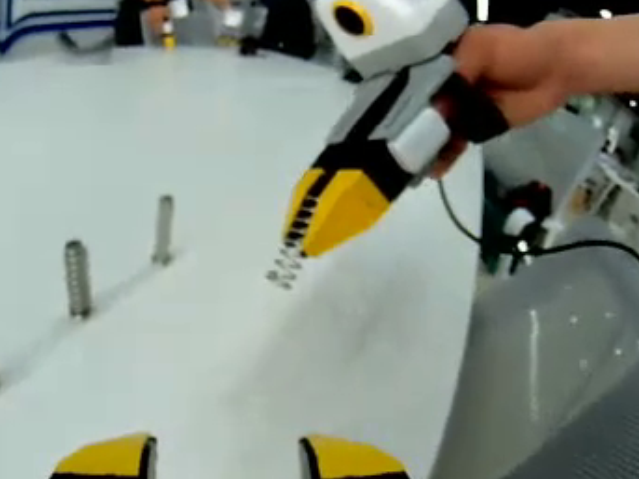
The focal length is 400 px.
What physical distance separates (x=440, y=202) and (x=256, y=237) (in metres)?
0.345

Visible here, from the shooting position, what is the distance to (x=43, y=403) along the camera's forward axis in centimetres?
16.4

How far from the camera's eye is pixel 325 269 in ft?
1.173

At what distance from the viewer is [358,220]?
0.643 ft

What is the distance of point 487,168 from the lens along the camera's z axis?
1300 mm

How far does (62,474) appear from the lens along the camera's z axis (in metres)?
0.064

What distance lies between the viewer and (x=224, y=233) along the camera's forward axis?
14.01 inches

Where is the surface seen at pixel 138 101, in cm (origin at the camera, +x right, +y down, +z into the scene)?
(-31.3, -25.4, 62.7)

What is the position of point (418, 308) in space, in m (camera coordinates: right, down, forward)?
(0.092, 0.061, 0.350)

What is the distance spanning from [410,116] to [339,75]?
149.6cm

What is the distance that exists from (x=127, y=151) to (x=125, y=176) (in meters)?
0.069

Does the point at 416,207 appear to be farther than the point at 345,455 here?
Yes

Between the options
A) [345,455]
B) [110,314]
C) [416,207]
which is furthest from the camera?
[416,207]

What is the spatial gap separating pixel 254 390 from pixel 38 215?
0.828 ft

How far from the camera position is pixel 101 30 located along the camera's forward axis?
203.1 cm

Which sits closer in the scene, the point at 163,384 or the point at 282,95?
the point at 163,384

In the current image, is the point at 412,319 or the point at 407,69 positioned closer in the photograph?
the point at 407,69

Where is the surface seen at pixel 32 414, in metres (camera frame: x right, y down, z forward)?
(-0.149, 0.096, 0.155)

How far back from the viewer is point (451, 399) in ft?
0.882

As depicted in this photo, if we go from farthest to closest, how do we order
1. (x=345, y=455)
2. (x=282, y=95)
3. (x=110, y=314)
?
(x=282, y=95) → (x=110, y=314) → (x=345, y=455)

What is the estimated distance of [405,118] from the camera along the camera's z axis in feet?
0.627

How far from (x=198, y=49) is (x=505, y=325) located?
4.666 ft

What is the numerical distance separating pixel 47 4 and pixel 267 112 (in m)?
1.961
